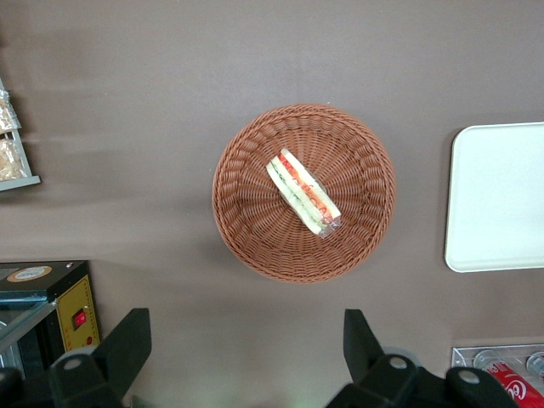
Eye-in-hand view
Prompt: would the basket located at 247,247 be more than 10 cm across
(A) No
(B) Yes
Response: B

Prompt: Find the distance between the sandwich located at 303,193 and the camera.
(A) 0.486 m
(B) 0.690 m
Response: A

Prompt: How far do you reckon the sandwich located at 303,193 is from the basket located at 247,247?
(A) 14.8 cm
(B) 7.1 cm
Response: A

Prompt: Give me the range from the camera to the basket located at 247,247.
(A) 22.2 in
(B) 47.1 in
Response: A

